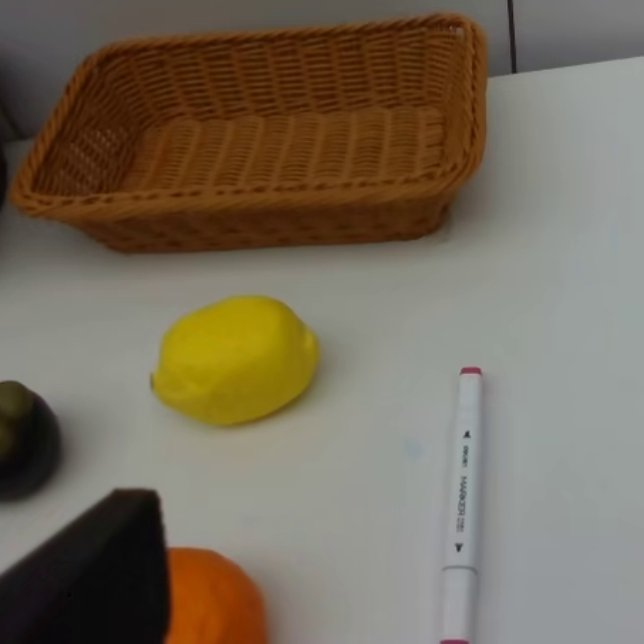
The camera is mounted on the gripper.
* **range to the pink-tipped white marker at <464, 502> from gripper tips:** 29.9 cm
